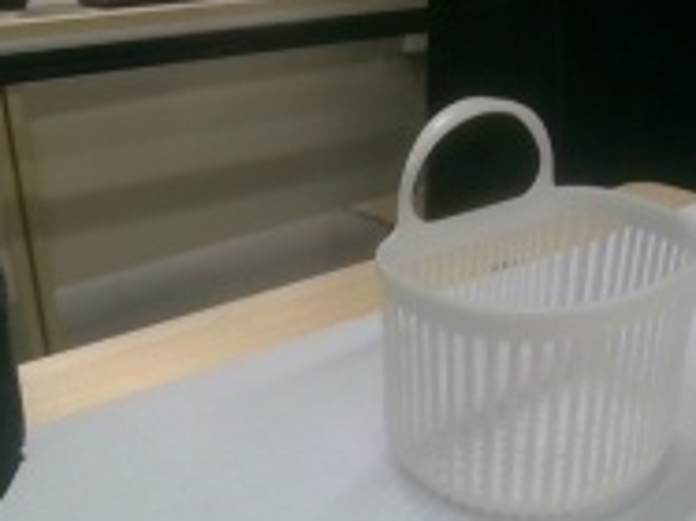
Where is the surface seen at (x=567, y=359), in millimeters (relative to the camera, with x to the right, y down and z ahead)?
(72, 33, 272)

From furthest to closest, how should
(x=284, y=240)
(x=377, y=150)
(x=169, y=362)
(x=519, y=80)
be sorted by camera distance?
(x=284, y=240) → (x=377, y=150) → (x=519, y=80) → (x=169, y=362)

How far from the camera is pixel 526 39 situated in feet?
4.99

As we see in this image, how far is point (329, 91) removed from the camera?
5.698ft

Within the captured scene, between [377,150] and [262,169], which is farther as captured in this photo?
[377,150]

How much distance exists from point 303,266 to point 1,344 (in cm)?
196.5

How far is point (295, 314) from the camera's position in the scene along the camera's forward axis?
51.0cm

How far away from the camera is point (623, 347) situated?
10.99 inches

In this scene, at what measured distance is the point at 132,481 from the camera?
32.9 centimetres

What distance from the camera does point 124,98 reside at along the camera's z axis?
1472 millimetres

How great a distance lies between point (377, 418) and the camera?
1.208 ft

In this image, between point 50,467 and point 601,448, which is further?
point 50,467

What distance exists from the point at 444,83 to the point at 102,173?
0.65 metres

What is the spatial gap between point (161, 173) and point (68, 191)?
18.5cm

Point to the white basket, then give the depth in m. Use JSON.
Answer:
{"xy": [541, 351], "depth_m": 0.268}

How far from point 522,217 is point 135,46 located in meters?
0.84

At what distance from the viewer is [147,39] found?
42.24 inches

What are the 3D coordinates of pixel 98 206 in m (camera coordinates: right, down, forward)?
(-0.473, -0.102, 1.509)
